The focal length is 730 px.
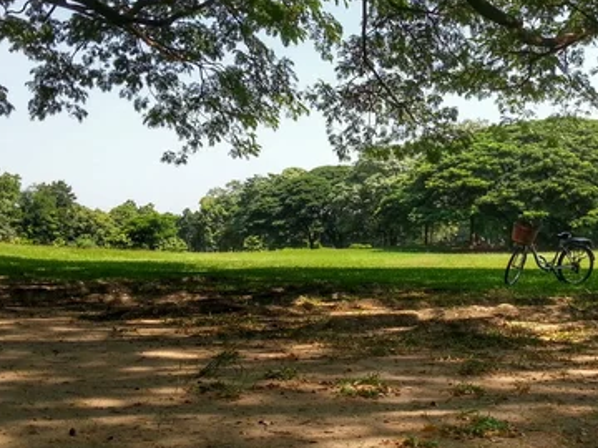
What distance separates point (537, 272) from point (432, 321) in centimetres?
960

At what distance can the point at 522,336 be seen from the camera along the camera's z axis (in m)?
7.00

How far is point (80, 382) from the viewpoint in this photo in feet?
16.6

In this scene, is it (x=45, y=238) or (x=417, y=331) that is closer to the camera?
(x=417, y=331)

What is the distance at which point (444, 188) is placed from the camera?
52.3 metres

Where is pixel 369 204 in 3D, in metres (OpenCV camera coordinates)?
(6.28, -1.70, 64.84)

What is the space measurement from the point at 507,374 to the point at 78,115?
12535mm

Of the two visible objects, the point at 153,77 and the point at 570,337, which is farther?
the point at 153,77

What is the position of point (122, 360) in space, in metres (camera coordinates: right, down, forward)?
(-1.34, 1.04, 5.89)

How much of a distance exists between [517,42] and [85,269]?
33.1 feet

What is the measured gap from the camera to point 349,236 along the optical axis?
70827 millimetres

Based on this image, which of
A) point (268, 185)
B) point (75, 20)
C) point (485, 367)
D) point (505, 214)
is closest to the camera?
point (485, 367)

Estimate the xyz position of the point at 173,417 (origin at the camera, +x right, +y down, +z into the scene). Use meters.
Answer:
(-0.66, 1.04, 4.13)

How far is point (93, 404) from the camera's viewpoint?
14.6ft

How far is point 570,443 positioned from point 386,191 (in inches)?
2289

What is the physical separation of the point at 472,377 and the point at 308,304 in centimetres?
473

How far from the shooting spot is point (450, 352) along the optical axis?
6147 millimetres

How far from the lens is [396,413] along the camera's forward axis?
414 centimetres

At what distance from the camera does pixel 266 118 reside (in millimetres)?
15851

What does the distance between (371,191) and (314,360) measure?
5813 cm

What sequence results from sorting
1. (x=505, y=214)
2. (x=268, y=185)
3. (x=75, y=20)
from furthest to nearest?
(x=268, y=185) → (x=505, y=214) → (x=75, y=20)

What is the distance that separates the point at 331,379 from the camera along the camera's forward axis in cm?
512

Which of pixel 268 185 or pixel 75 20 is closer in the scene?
pixel 75 20
